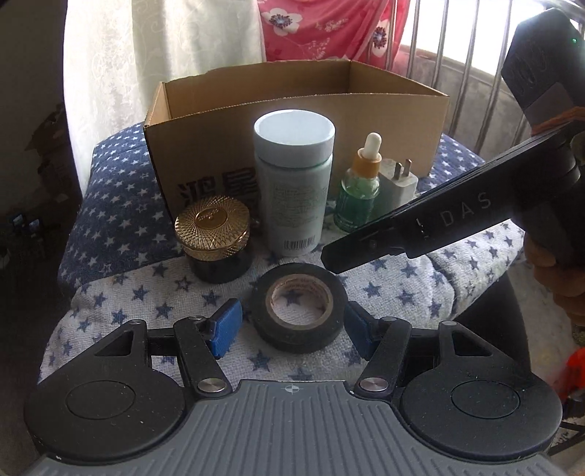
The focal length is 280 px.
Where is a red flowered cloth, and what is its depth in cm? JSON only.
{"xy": [299, 28], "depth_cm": 115.1}
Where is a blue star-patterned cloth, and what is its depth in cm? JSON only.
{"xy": [124, 268], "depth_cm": 21.2}
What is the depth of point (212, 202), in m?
0.206
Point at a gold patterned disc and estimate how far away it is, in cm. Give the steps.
Position in the image: (212, 229)
Edge pixels: (179, 241), (249, 215)
Size in the image = sqrt((249 - 179)^2 + (241 - 215)^2) = 75 px
Actual size ≈ 5.4 cm
Depth = focal length * actual size / size in the image = 280 * 5.4 / 75 = 20.2 cm
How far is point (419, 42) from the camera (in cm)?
90.9
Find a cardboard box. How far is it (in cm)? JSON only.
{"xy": [200, 121], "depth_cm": 17.8}
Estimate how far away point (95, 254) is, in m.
0.225
